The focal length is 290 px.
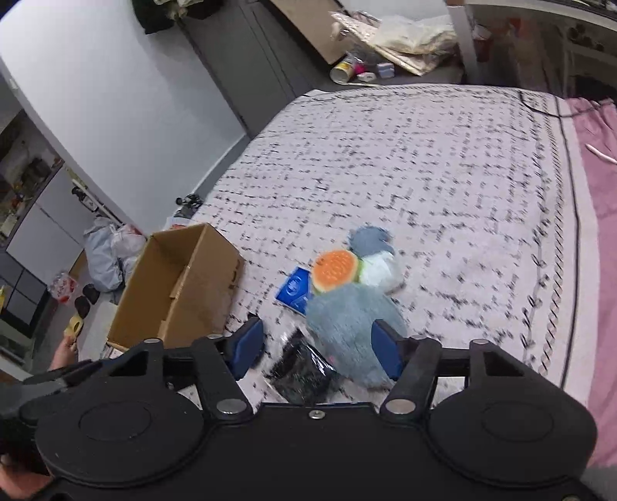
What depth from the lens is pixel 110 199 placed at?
111.0 centimetres

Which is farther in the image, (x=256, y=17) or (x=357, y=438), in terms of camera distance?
(x=256, y=17)

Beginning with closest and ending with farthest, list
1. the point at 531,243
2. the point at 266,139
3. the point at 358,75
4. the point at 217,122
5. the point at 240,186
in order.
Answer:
the point at 531,243
the point at 240,186
the point at 266,139
the point at 358,75
the point at 217,122

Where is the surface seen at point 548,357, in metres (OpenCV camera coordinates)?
(0.219, 0.098, 0.194)

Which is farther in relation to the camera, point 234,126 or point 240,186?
point 234,126

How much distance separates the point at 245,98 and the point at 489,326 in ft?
5.40

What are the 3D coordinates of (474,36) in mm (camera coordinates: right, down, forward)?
(396, -549, 482)

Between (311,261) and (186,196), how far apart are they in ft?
4.25

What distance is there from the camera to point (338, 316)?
0.718ft

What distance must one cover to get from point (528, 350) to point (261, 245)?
38.1 cm

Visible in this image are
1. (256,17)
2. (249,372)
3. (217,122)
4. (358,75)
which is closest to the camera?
(249,372)

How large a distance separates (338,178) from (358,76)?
1.699 feet

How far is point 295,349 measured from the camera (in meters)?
0.28

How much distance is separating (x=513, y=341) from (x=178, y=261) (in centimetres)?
50.4

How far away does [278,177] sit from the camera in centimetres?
51.3

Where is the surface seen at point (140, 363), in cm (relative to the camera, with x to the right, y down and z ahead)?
(-5.5, 3.4, 7.3)

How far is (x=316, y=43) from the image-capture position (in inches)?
27.64

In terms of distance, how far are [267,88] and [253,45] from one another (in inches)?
10.60

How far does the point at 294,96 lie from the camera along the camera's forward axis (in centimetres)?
129.9

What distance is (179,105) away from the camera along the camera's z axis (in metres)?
1.27

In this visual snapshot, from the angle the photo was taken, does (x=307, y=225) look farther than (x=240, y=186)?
No

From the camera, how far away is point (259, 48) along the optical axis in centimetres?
110.8

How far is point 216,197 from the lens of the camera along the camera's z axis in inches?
22.29
